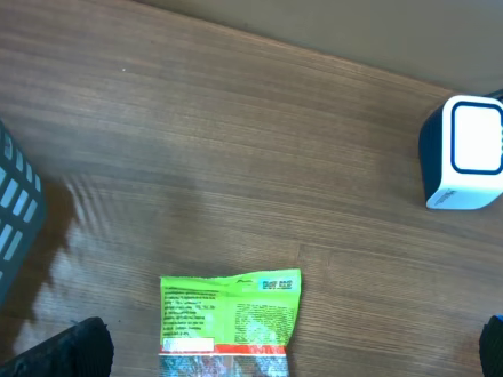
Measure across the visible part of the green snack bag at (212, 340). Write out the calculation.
True size ≈ 12.0 cm
Edge pixels: (160, 340), (287, 340)
Size in pixels = 287 - 160 = 127 px
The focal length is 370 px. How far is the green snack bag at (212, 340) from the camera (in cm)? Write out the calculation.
Distance = focal length · true size / size in pixels = 370 · 12.0 / 127 = 35.0 cm
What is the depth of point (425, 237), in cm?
46.2
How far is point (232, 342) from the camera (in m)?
0.353
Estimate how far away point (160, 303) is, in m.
0.379
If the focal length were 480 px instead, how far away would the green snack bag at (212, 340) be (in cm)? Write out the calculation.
Distance = focal length · true size / size in pixels = 480 · 12.0 / 127 = 45.4 cm
